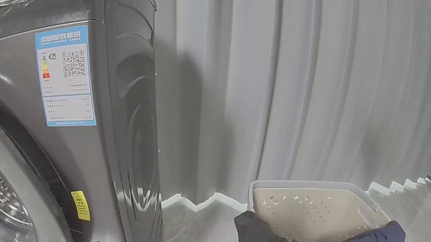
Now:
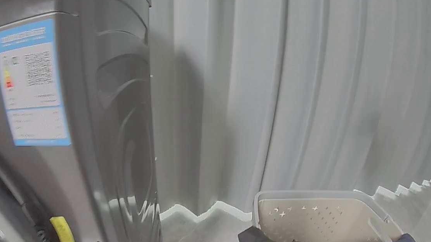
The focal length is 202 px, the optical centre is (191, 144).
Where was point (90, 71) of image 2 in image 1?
[112, 67]
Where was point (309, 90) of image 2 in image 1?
[302, 89]
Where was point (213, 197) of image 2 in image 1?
[211, 188]
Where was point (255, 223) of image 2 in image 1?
[250, 208]
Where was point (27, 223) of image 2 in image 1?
[50, 197]
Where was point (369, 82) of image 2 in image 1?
[361, 81]
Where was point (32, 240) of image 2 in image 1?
[57, 211]
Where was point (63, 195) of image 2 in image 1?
[86, 170]
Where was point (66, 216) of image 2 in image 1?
[84, 191]
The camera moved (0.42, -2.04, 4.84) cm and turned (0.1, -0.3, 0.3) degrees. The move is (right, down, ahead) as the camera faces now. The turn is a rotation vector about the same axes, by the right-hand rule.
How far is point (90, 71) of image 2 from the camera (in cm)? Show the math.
Match in image 1: (112, 67)
Lens distortion: too large to triangulate
Estimated depth ~ 18.2 cm
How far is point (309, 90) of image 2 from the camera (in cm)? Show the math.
Match in image 1: (302, 89)
Lens distortion: too large to triangulate
Estimated depth ~ 67.8 cm
